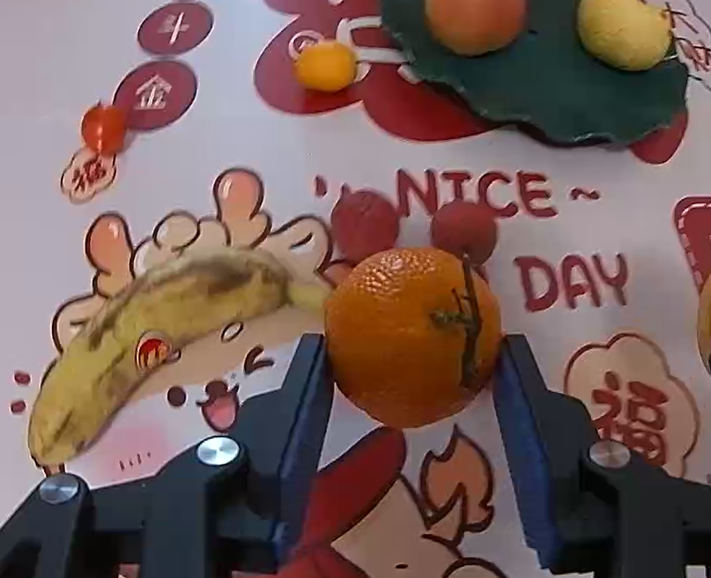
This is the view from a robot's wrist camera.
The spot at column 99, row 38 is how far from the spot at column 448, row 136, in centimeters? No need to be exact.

approximately 26 centimeters

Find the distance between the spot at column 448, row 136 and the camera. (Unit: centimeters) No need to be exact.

approximately 31 centimeters

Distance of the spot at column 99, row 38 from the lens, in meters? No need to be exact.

approximately 0.33 meters

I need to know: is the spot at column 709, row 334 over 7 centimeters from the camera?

yes

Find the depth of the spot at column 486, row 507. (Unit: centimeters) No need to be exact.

approximately 22 centimeters

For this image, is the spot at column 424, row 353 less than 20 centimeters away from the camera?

yes

